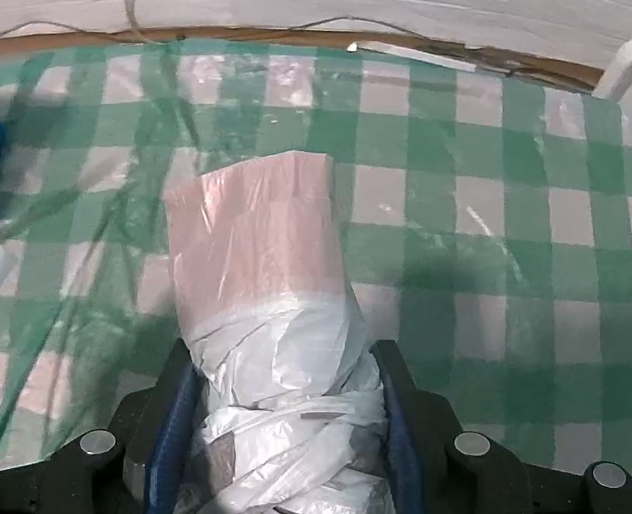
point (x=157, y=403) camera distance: 8.8 centimeters
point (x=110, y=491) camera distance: 6.8 centimeters
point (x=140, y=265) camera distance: 25.3 centimeters
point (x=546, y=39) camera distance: 69.2 centimeters
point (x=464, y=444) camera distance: 7.7 centimeters
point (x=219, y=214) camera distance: 10.4 centimeters
